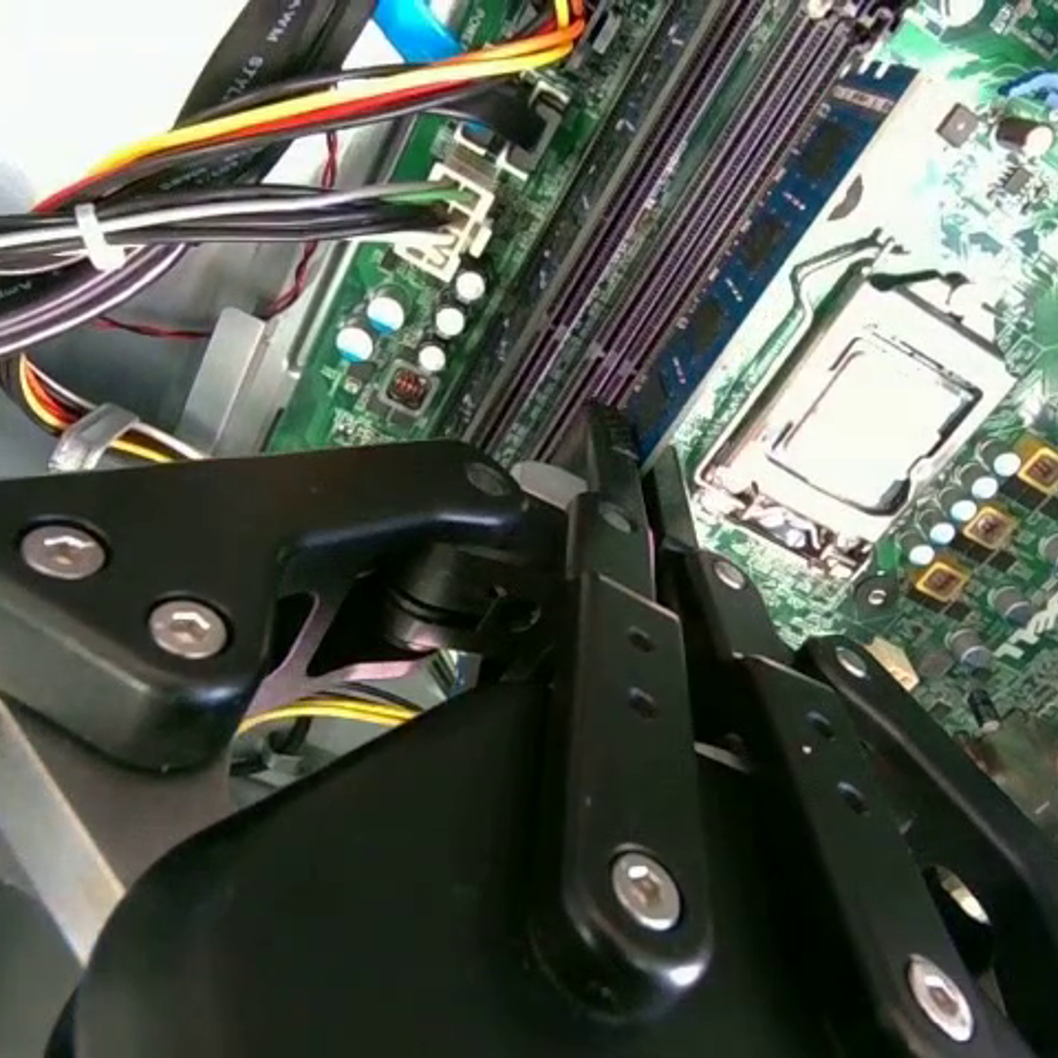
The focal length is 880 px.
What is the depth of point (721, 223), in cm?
17.7
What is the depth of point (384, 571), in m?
0.11
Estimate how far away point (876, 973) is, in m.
0.07
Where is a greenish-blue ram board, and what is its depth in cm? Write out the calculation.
Pixel: (787, 232)
Opposite edges: (637, 425), (882, 71)
Size in pixels = sqrt((882 - 637)^2 + (425 - 71)^2) = 431 px
Physical size: about 7.3 cm
Depth = focal length * physical size / size in pixels = 880 * 7.3 / 431 = 14.9 cm
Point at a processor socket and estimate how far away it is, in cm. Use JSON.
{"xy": [869, 422], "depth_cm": 19.9}
